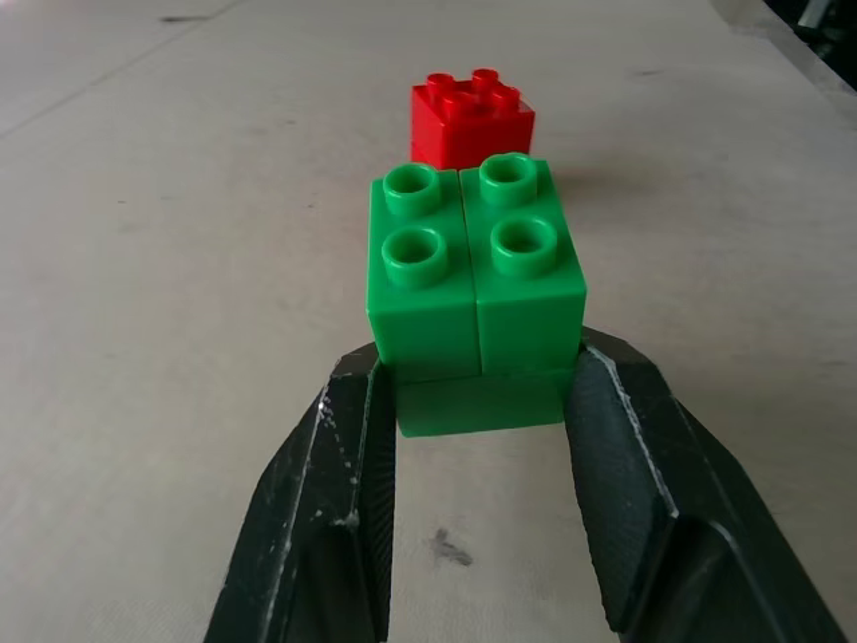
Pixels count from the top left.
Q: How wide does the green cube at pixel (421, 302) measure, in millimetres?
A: About 17 mm.
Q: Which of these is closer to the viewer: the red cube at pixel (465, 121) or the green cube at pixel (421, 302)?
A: The green cube.
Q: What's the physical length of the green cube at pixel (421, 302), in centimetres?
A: About 3.9 cm.
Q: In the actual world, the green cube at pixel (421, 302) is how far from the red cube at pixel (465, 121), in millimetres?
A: About 99 mm.
